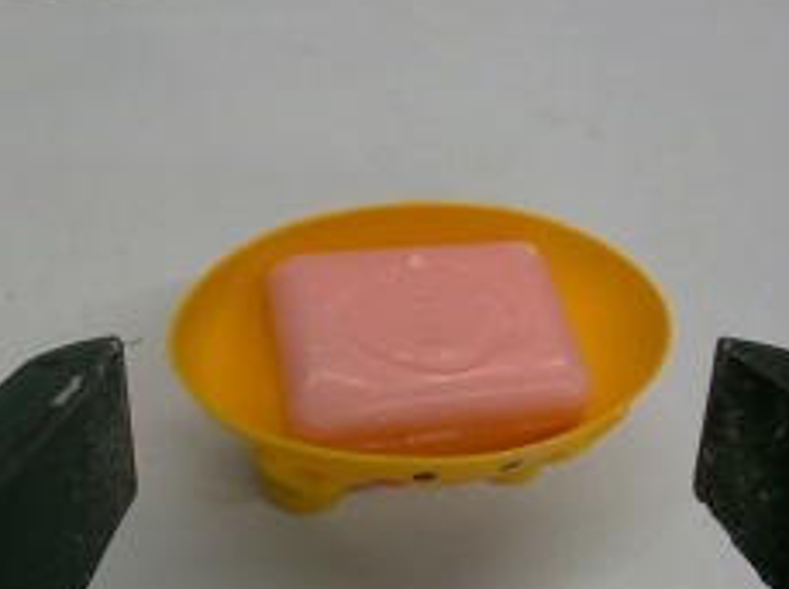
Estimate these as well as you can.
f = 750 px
The longest side of the shallow orange-yellow dish at pixel (225, 363) is approximately 13 centimetres.
Looking through the camera, the pink soap bar at pixel (432, 366) is about 18 centimetres away.
